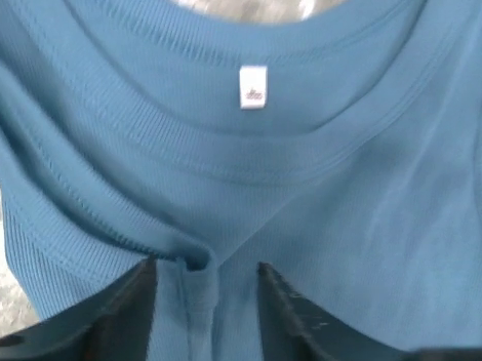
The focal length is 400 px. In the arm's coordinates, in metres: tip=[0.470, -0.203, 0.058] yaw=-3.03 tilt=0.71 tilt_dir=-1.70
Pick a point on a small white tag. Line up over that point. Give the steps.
Small white tag: at (251, 75)
Where the gripper would land: (196, 251)
Gap right in the image: about 0.025 m
Gap up in the image: about 0.075 m
Image right, in the arm's axes = (cos(yaw), sin(yaw)) = (cos(-3.03), sin(-3.03)) = (-0.994, -0.111)
Image up, in the arm's axes = (-sin(yaw), cos(yaw)) = (0.111, -0.994)
Move = gap right * image right + gap up * image up = 0.025 * (-0.994, -0.111) + 0.075 * (0.111, -0.994) = (-0.017, -0.077) m
New position = tip + move = (0.470, -0.203) + (-0.017, -0.077) = (0.453, -0.280) m
Length of the move = sqrt((-0.017)^2 + (-0.077)^2) = 0.079 m
Lined up to begin with (within 0.02 m)? 0.079 >= 0.02, so no
